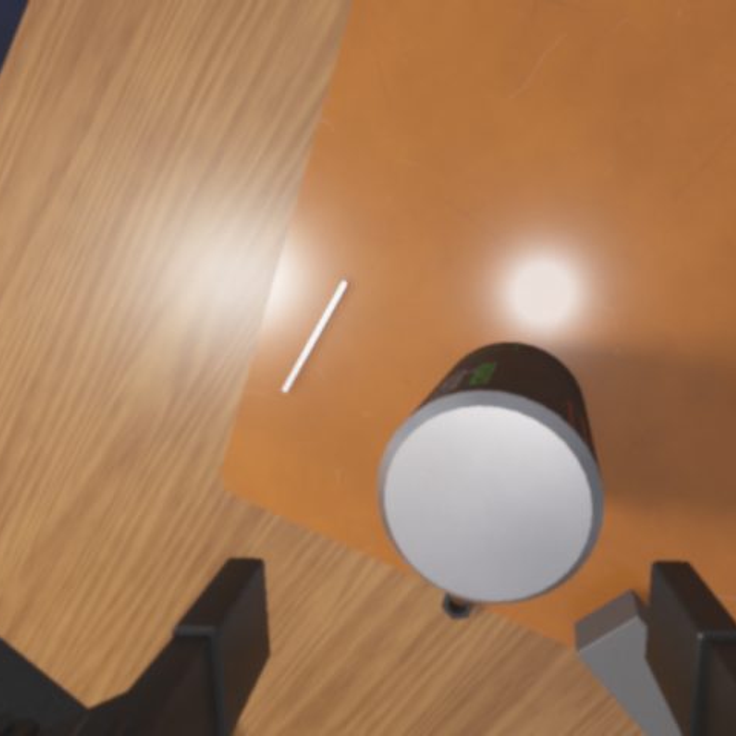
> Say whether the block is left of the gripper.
nope
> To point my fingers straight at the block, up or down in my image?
down
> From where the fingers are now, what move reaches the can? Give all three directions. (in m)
right 0.012 metres, up 0.014 metres and forward 0.047 metres
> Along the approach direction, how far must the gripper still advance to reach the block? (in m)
0.124 metres
